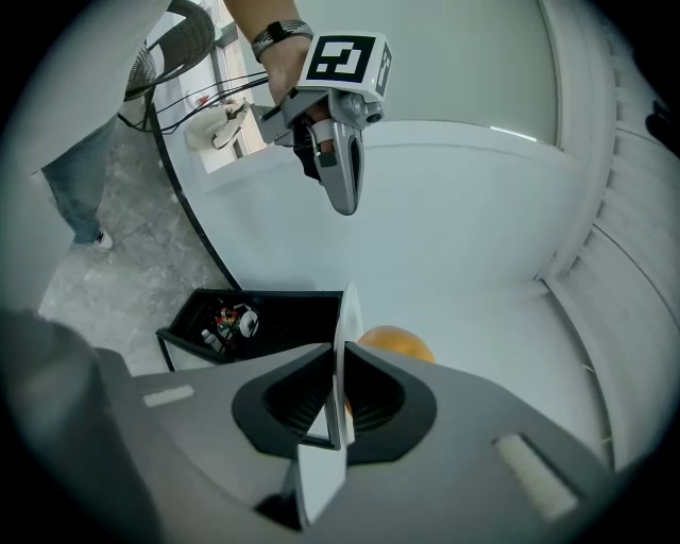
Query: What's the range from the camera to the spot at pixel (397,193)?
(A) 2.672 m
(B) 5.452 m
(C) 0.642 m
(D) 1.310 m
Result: C
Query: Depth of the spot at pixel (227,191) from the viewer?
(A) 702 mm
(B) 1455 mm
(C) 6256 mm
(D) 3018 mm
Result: A
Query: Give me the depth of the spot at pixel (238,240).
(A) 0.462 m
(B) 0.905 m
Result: B
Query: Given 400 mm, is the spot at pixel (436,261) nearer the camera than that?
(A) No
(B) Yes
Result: A
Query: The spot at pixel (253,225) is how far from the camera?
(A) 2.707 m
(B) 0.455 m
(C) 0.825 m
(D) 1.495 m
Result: C
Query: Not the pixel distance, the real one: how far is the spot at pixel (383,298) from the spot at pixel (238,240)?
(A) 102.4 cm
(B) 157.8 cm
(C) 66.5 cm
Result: A
